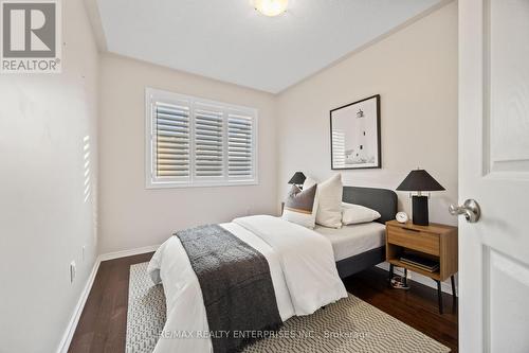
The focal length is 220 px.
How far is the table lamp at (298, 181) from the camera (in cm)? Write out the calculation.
Opposite edges: (301, 171), (294, 186)
Physical span ≈ 25.8 cm
Apparent span = sqrt((301 - 294)^2 + (186 - 171)^2) = 17 px
Depth = focal length * physical span / apparent span = 220 * 25.8 / 17 = 333.9 cm
